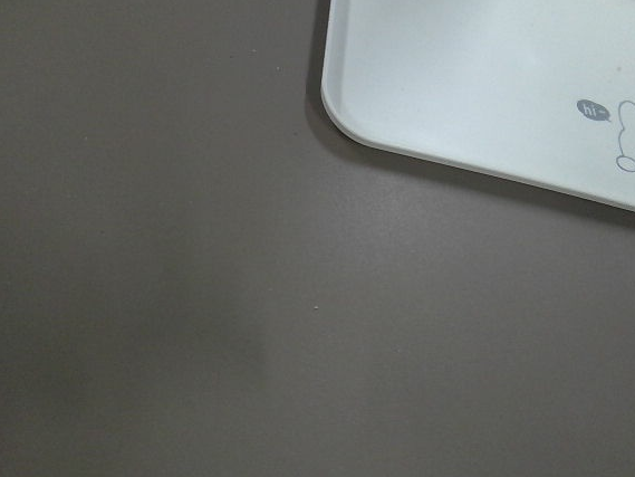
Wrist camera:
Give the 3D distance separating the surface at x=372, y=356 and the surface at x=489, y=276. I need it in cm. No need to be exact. 9 cm
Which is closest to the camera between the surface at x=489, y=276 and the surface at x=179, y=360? The surface at x=179, y=360
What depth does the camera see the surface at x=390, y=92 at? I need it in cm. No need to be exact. 33 cm
